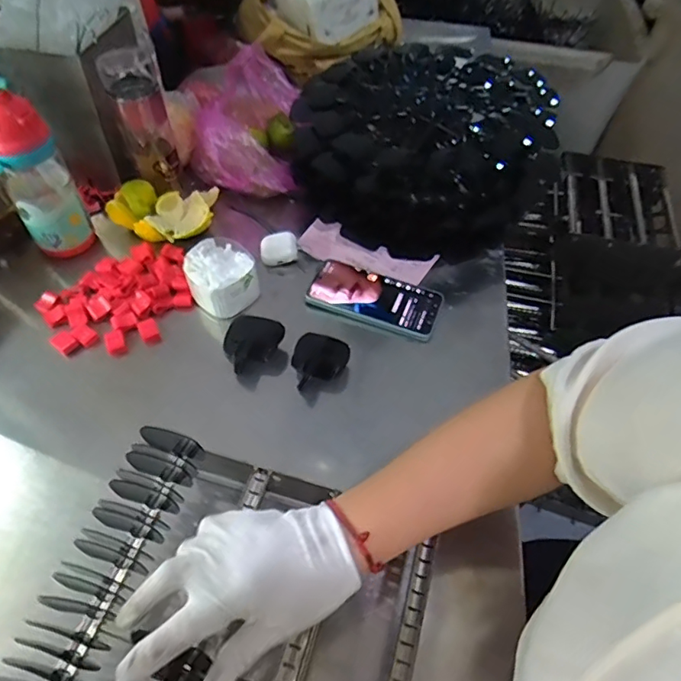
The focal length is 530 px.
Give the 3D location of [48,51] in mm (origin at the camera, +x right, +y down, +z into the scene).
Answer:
(-349, -346, 645)

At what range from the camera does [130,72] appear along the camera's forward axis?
2.171ft

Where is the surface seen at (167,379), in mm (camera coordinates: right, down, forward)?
(-201, 46, 620)

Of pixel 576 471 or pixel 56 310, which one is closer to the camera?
pixel 576 471

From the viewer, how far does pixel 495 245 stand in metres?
0.745

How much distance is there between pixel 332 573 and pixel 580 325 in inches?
43.67

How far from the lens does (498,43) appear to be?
120.9cm

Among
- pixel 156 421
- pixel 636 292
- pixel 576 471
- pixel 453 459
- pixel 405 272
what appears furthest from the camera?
pixel 636 292

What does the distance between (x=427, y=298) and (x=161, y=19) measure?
612mm

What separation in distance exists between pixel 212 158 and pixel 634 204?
3.327ft

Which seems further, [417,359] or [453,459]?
[417,359]

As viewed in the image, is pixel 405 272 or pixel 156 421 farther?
pixel 405 272

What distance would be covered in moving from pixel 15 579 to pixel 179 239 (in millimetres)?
427

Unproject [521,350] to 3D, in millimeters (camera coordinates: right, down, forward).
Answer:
(362, 21, 1060)

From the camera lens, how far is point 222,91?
2.838 feet

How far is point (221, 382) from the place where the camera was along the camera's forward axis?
623 mm

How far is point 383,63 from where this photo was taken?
0.803 meters

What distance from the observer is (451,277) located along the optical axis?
70.8 cm

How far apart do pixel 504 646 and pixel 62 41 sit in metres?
0.807

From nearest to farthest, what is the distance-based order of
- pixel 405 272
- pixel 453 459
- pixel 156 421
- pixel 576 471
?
pixel 576 471 → pixel 453 459 → pixel 156 421 → pixel 405 272

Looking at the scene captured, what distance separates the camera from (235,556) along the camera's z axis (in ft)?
1.177

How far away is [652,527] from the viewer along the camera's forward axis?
25.2 centimetres

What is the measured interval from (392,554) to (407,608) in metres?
0.044
